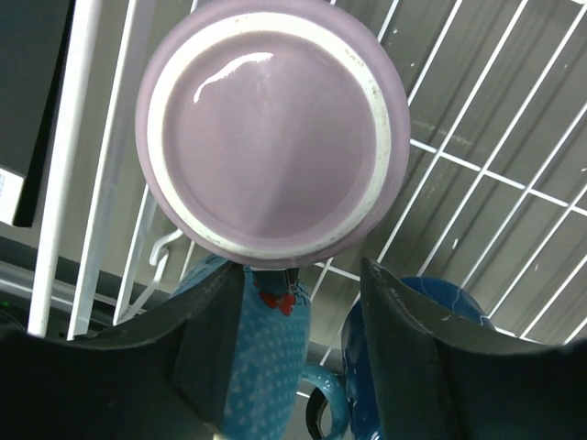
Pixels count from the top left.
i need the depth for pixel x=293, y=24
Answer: Approximately 91 millimetres
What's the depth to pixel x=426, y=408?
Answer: Approximately 67 millimetres
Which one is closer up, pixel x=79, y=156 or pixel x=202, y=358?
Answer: Pixel x=202, y=358
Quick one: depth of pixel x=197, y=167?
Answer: Approximately 107 millimetres
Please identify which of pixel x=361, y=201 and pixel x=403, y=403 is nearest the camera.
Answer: Pixel x=403, y=403
